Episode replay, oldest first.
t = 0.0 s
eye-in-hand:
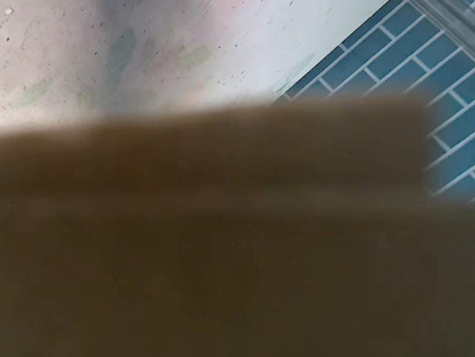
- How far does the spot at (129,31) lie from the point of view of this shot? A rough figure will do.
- The scene depth at the spot at (129,31) is 291 mm.
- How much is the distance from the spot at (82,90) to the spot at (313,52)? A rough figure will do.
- As the crow flies, the spot at (82,90) to the spot at (313,52) is 490 mm.
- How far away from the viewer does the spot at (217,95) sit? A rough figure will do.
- Looking through the camera, the spot at (217,95) is about 544 mm away.
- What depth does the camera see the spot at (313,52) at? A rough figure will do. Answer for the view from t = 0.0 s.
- Seen from the camera, the spot at (313,52) lies at a depth of 706 mm.
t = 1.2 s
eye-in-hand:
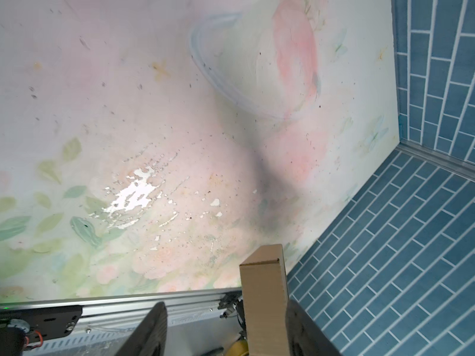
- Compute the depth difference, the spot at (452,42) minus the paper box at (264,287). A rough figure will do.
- The distance from the camera to the spot at (452,42) minus the distance to the paper box at (264,287) comes out to 245 mm.
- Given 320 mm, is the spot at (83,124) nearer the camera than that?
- yes
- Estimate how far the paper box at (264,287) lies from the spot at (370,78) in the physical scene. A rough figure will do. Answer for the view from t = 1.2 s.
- The spot at (370,78) and the paper box at (264,287) are 505 mm apart.
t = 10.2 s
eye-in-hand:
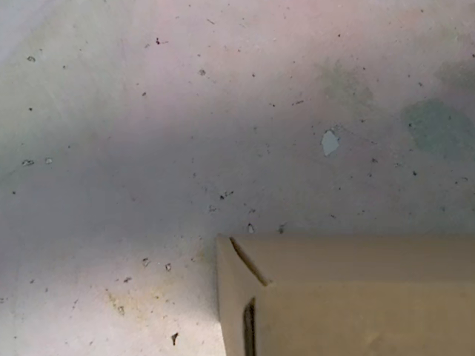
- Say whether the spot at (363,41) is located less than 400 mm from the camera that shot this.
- yes
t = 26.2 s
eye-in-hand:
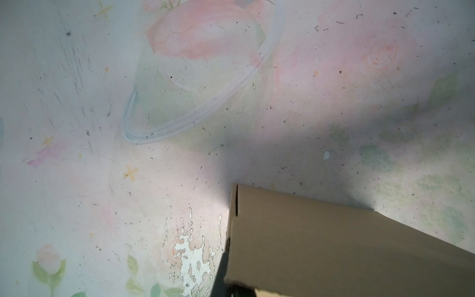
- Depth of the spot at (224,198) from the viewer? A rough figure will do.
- The estimated depth of the spot at (224,198) from the camera is 249 mm.
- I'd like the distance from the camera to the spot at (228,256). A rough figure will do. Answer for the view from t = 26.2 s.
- The distance from the camera to the spot at (228,256) is 86 mm.
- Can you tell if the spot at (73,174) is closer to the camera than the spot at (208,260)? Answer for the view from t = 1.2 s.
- yes
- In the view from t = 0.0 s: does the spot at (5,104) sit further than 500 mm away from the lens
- no
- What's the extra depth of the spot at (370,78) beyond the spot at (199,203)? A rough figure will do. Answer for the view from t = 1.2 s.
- The camera's distance to the spot at (370,78) is greater than its distance to the spot at (199,203) by 115 mm.
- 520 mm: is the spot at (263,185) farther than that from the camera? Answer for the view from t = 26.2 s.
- no
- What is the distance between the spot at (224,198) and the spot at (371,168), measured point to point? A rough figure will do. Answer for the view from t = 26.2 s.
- As the crow flies, the spot at (224,198) to the spot at (371,168) is 213 mm.
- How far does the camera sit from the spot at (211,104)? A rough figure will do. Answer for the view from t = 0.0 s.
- Measured from the camera, the spot at (211,104) is 552 mm away.
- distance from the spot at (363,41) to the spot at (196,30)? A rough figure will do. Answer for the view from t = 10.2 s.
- Going straight from the spot at (363,41) to the spot at (196,30) covers 93 mm.
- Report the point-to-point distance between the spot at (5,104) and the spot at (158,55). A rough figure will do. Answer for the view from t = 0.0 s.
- distance from the spot at (5,104) to the spot at (158,55) is roughly 155 mm
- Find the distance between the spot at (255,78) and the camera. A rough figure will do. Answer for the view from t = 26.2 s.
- The picture puts the spot at (255,78) at a depth of 235 mm.
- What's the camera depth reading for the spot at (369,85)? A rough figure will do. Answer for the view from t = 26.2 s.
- The camera sees the spot at (369,85) at a depth of 228 mm.
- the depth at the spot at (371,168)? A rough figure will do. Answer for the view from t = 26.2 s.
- The picture puts the spot at (371,168) at a depth of 235 mm.
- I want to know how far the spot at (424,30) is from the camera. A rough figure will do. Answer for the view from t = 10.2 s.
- The spot at (424,30) is at a depth of 284 mm.
